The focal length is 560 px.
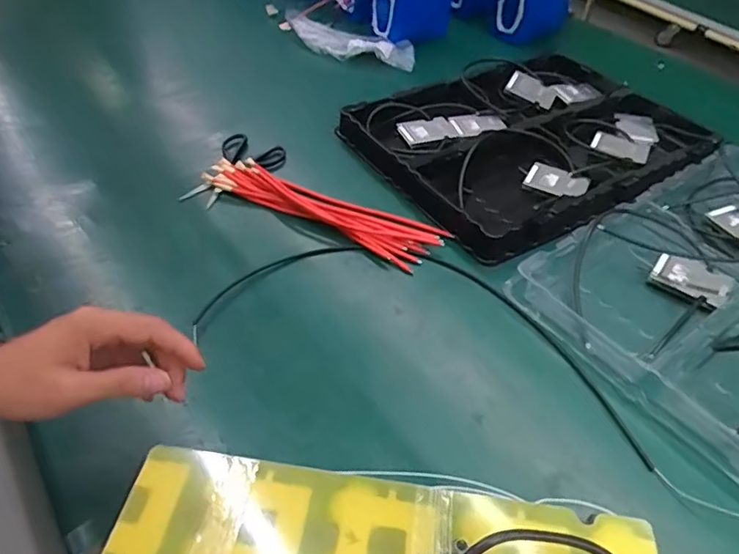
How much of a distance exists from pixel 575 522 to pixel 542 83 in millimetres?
783

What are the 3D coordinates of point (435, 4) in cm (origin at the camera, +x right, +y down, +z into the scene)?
(12.0, -49.1, 100.2)

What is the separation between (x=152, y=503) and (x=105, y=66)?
96.1 centimetres

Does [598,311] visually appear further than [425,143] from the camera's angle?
No

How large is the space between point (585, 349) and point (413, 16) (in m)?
0.71

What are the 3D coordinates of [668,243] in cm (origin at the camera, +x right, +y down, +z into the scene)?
(36.6, -4.1, 68.1)

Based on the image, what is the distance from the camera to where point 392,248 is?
643 mm

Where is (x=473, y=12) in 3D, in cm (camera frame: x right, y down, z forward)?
(21.1, -53.8, 112.8)

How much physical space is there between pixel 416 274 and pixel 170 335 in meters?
0.32

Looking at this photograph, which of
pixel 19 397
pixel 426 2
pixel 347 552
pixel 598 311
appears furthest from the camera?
pixel 426 2

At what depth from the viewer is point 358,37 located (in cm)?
98.4

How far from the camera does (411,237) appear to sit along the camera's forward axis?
0.65 meters

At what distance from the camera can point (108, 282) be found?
1.956 ft

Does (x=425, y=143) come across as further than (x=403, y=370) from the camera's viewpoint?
Yes

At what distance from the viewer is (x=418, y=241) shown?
65.2 cm

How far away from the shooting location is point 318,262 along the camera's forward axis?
636mm

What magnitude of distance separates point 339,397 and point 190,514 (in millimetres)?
237

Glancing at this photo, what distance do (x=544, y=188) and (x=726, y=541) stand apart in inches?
17.53

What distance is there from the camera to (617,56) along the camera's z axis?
1.11 m

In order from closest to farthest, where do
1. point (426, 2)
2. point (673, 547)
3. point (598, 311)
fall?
point (673, 547) < point (598, 311) < point (426, 2)

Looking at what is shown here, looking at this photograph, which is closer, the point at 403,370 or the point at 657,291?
the point at 403,370

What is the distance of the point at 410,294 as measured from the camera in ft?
2.00

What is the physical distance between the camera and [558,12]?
1.06m
